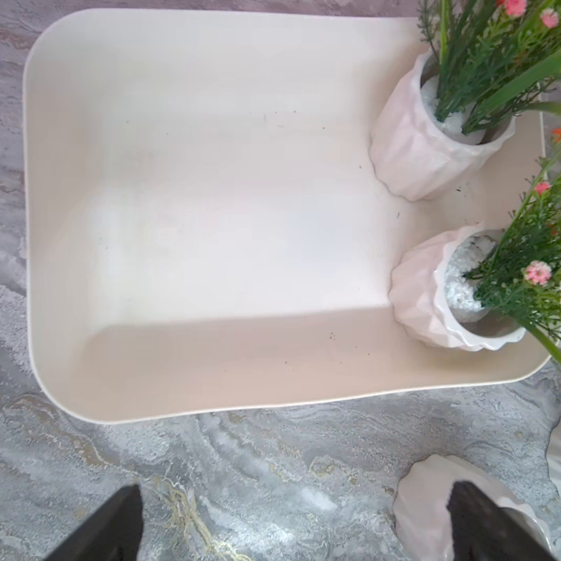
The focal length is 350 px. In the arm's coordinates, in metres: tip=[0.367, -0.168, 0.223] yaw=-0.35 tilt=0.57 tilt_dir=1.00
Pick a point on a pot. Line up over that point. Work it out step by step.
Pot: pixel (424, 160)
Going straight down, the gripper lands at: (270, 403)
Error right in the image: about 0.117 m
Error up in the image: about 0.163 m
Image right, in the arm's axes = (cos(yaw), sin(yaw)) = (cos(-0.35), sin(-0.35)) = (0.939, -0.343)
Image up, in the arm's axes = (-sin(yaw), cos(yaw)) = (0.343, 0.939)
Move = error right * image right + error up * image up = 0.117 * (0.939, -0.343) + 0.163 * (0.343, 0.939) = (0.166, 0.113) m
Goal = tip + move = (0.367, -0.168) + (0.166, 0.113) = (0.533, -0.055) m
Distance to move = sqrt(0.166^2 + 0.113^2) = 0.201 m
Lined up before the move (within 0.02 m)? 0.201 >= 0.02, so no
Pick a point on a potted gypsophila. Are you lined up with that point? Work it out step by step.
Potted gypsophila: pixel (508, 43)
Going straight down, the gripper lands at: (270, 403)
Error right in the image: about 0.132 m
Error up in the image: about 0.194 m
Image right, in the arm's axes = (cos(yaw), sin(yaw)) = (cos(-0.35), sin(-0.35)) = (0.939, -0.343)
Image up, in the arm's axes = (-sin(yaw), cos(yaw)) = (0.343, 0.939)
Move = error right * image right + error up * image up = 0.132 * (0.939, -0.343) + 0.194 * (0.343, 0.939) = (0.190, 0.137) m
Goal = tip + move = (0.367, -0.168) + (0.190, 0.137) = (0.557, -0.031) m
Distance to move = sqrt(0.190^2 + 0.137^2) = 0.234 m
Lined up (within 0.02 m)? 0.234 >= 0.02, so no
